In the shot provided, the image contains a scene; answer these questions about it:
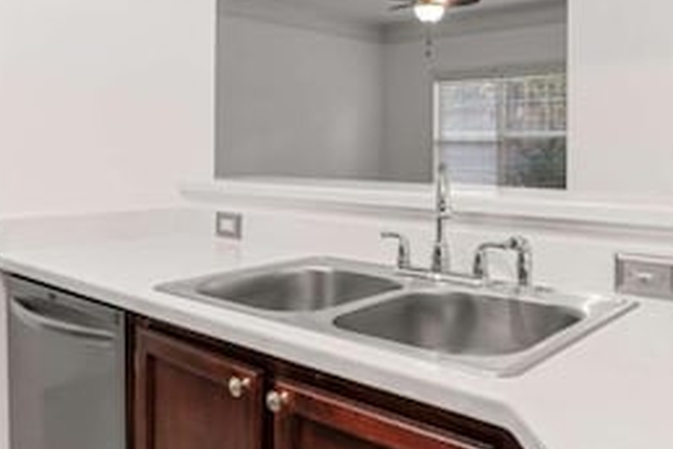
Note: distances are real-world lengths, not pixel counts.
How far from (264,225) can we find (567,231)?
932mm

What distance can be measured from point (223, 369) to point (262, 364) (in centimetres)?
10

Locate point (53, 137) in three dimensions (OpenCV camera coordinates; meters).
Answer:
(-0.85, -0.27, 1.97)

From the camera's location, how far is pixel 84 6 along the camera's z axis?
1985 mm

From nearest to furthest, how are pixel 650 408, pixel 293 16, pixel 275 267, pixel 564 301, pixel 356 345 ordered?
pixel 650 408
pixel 356 345
pixel 564 301
pixel 275 267
pixel 293 16

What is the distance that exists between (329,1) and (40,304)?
15.4ft

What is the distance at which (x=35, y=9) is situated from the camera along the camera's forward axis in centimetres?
187

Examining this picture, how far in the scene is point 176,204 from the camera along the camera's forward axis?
2.31 meters

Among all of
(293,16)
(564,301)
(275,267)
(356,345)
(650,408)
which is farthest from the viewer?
(293,16)

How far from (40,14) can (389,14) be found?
4.97 meters

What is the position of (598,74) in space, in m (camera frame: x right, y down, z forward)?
(1.07, -0.63, 2.75)

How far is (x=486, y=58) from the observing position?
21.0 ft

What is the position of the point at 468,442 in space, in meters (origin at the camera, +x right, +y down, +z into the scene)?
(0.18, 0.29, 0.97)

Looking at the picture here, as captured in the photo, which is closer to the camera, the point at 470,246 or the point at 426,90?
the point at 470,246

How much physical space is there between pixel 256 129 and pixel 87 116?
4084 millimetres

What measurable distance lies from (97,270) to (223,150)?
435 centimetres

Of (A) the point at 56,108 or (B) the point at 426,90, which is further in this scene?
(B) the point at 426,90

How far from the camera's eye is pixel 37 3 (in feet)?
6.14

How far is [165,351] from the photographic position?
1403mm

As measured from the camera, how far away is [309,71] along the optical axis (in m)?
6.45

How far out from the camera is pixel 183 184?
7.65 feet

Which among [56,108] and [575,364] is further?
[56,108]

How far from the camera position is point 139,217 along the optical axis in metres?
2.18
